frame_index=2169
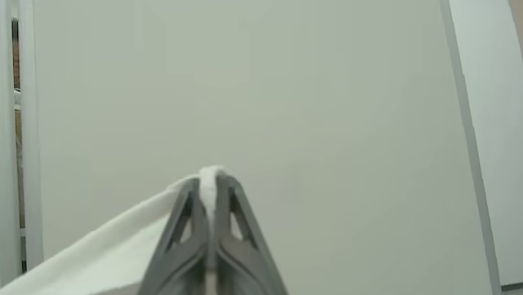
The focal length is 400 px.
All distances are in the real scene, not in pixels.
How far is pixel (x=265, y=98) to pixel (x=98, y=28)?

389 millimetres

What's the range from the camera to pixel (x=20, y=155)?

753 millimetres

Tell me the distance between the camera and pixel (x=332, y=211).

892 millimetres

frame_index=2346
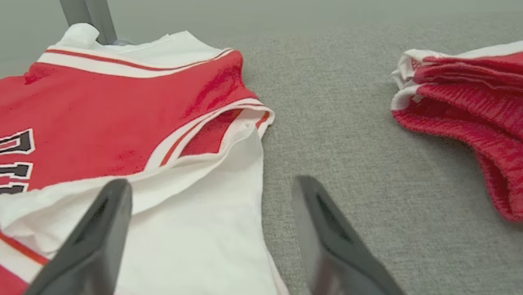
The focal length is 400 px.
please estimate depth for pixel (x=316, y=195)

100 millimetres

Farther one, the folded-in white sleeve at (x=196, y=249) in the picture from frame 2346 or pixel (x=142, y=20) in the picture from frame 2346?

pixel (x=142, y=20) in the picture from frame 2346

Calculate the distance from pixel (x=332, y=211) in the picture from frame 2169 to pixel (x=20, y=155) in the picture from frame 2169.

662 millimetres

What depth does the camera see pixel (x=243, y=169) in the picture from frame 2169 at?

854 millimetres

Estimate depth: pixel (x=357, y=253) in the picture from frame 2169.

889 millimetres

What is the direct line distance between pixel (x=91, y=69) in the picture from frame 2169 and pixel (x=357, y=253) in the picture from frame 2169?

682 millimetres

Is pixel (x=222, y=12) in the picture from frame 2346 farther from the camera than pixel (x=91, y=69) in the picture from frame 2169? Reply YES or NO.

NO

